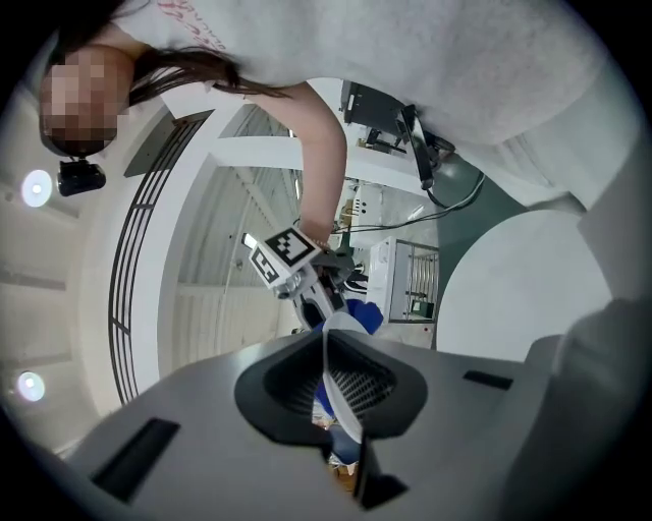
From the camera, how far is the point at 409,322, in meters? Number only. 1.096
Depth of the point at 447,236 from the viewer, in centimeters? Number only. 112.9
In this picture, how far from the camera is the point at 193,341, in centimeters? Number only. 160.0
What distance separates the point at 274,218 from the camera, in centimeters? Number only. 413.1
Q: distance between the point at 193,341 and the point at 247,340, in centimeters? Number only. 223.8
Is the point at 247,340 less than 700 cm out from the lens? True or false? True.
